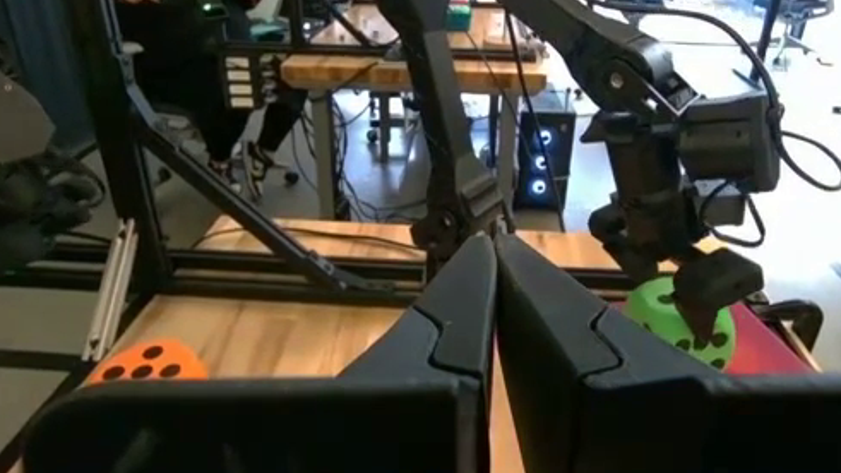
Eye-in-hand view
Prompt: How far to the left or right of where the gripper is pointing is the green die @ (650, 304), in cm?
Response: right: 16.4 centimetres

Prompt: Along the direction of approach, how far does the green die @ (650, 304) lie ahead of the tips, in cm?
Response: approximately 31.8 centimetres

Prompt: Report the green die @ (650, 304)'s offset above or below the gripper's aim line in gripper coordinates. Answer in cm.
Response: down: 22.4 centimetres

